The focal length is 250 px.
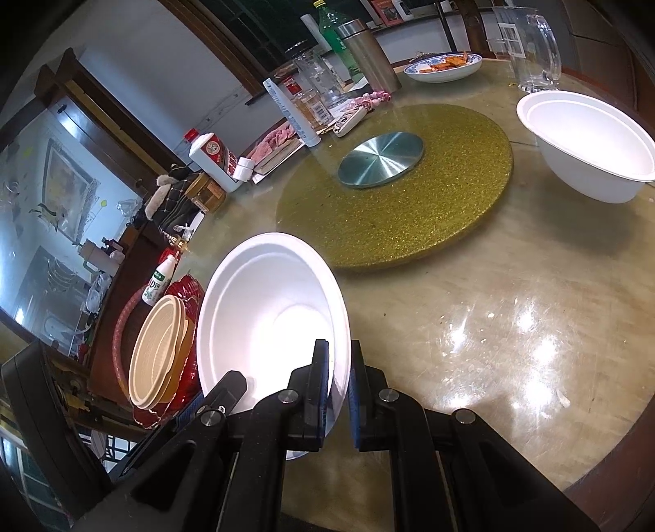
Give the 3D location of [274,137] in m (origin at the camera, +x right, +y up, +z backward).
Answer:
(-0.142, 0.340, -0.513)

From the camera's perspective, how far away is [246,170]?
484 millimetres

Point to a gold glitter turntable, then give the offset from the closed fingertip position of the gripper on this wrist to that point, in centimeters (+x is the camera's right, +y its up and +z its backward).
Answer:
(393, 196), offset (6.2, 12.8, -12.4)

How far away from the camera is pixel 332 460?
0.169 m

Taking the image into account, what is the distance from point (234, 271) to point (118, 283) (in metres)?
1.304

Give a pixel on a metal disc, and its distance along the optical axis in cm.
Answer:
[380,160], 29.0 cm

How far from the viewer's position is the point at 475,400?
5.61 inches

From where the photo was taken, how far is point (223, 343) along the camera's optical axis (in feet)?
0.576

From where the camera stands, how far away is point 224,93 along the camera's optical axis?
124.1 cm

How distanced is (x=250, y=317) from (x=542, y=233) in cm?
26.1

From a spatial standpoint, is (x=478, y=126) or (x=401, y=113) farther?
(x=401, y=113)

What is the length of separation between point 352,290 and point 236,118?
179.5 cm

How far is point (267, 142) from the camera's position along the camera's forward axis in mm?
503

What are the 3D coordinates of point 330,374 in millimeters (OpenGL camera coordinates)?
(-2, -40, -105)

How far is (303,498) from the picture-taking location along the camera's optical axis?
0.158m

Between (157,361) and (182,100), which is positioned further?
(182,100)

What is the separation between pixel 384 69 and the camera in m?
0.379

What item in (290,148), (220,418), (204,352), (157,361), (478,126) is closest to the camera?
(220,418)

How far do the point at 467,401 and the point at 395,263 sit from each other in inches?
5.12
